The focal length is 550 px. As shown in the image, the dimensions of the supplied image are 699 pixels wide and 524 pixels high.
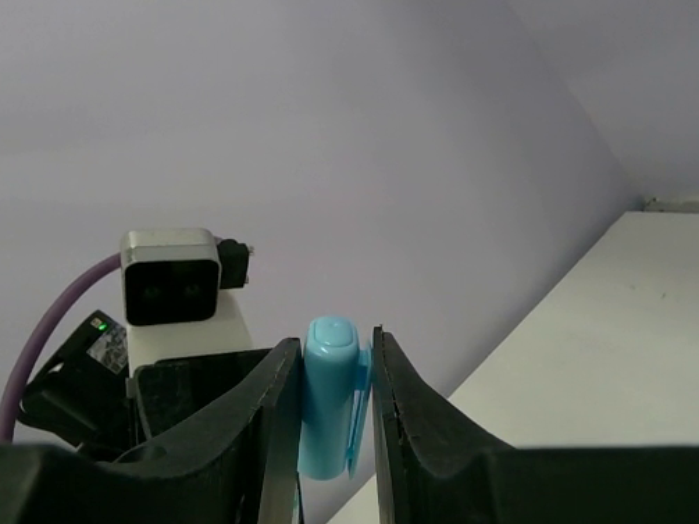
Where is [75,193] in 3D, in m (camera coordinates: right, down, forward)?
(-0.312, -0.077, 0.628)

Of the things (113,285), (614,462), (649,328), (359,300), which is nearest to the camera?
(614,462)

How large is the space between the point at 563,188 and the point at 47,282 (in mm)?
688

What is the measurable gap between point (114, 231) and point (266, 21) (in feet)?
1.010

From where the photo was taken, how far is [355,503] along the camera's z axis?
724 millimetres

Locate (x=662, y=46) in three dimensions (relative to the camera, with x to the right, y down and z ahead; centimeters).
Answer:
(33.8, -23.3, 59.0)

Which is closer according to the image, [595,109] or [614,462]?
[614,462]

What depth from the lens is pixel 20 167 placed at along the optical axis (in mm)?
610

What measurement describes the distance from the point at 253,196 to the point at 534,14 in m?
0.428

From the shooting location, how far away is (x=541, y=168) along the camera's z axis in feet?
2.553

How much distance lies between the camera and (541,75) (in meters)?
0.762

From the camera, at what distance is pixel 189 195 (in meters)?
0.663

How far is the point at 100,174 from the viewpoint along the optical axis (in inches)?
24.93

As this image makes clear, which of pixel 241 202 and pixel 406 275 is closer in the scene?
pixel 241 202

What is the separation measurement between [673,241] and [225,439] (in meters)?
0.742

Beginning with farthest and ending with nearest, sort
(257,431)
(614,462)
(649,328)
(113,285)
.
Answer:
(113,285) > (649,328) > (257,431) > (614,462)

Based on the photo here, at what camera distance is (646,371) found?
21.63 inches

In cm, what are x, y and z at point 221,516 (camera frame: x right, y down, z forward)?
(-1.5, 3.1, 6.5)

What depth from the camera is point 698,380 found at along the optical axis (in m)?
0.499

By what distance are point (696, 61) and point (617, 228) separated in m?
0.276

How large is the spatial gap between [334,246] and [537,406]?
314 mm

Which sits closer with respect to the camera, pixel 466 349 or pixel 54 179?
pixel 54 179

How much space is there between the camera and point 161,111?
2.112 feet
